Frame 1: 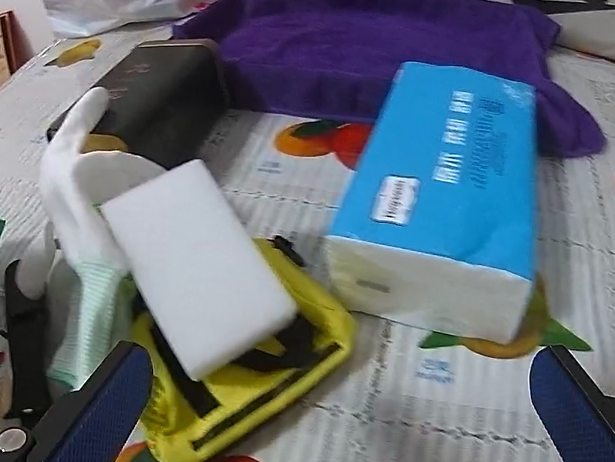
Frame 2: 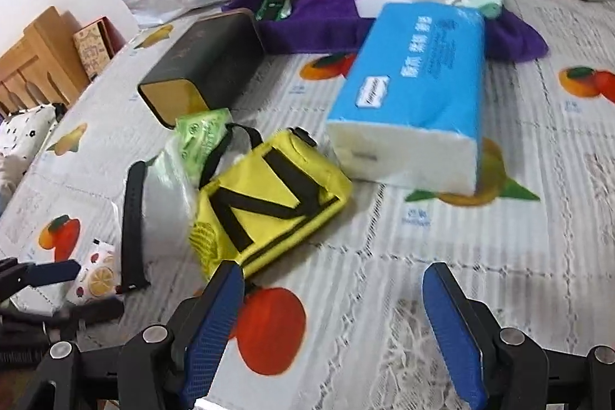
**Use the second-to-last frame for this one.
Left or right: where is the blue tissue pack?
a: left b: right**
b: right

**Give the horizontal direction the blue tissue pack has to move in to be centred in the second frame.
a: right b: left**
b: left

